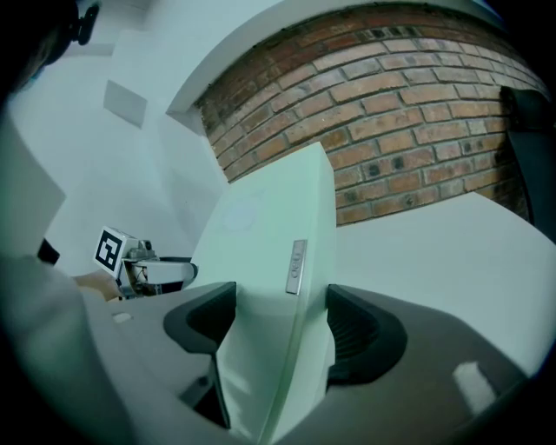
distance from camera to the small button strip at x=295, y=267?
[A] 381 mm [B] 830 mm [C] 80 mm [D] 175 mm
[C]
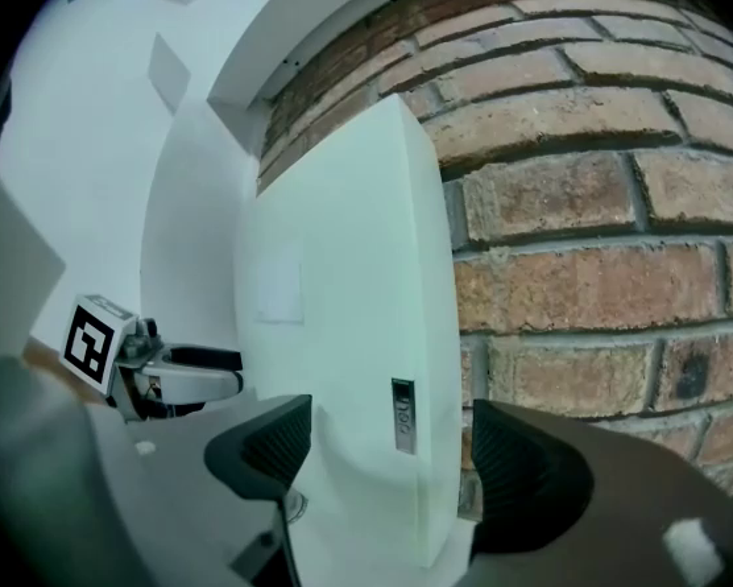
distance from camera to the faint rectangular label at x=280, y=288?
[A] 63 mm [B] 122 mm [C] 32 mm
[B]
